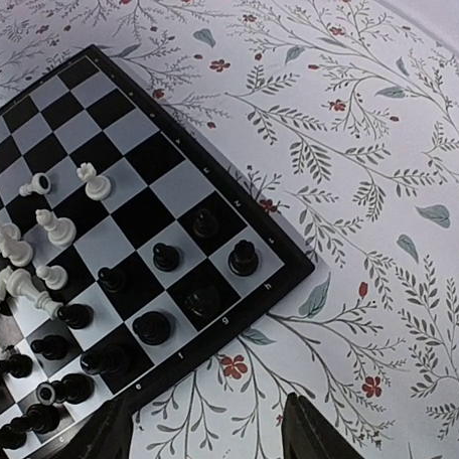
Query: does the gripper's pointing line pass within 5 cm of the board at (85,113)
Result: No
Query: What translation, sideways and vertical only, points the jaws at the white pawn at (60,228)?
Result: The offset is 9.0 cm left and 0.4 cm up.
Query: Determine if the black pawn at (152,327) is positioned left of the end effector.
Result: Yes
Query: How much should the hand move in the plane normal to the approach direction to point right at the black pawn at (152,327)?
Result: Aligning the claw with the black pawn at (152,327) in the gripper frame takes 2.7 cm left and 3.3 cm down.
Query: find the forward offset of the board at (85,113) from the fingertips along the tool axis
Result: Around 20.8 cm forward.
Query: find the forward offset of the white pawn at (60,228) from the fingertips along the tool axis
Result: 13.0 cm in the pointing direction.
